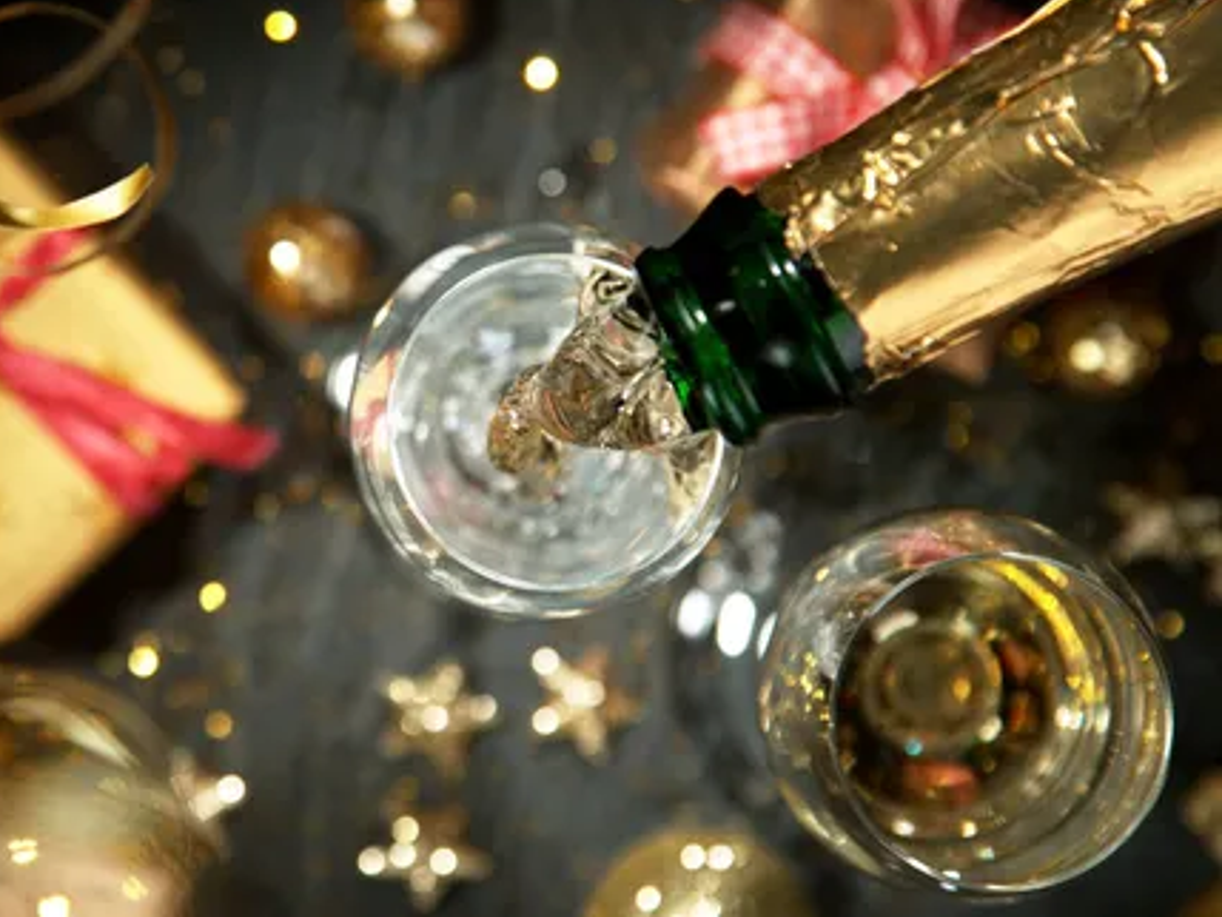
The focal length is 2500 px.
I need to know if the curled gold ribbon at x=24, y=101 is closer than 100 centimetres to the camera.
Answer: yes
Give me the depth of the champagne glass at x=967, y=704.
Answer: ~51.1 centimetres
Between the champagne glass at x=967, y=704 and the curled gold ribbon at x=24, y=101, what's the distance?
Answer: ~23.6 centimetres
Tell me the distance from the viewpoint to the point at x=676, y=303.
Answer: ~38.0 centimetres
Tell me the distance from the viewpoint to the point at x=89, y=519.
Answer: ~54.1 centimetres
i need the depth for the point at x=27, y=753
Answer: ~52.2 centimetres
